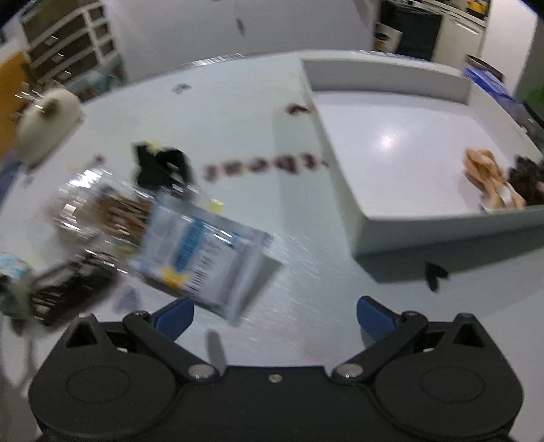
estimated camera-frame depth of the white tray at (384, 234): 16.5 cm
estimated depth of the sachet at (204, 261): 17.9 cm
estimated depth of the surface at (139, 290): 18.7 cm
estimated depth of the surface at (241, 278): 17.6 cm
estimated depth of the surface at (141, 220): 19.4 cm
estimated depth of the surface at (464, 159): 21.4 cm
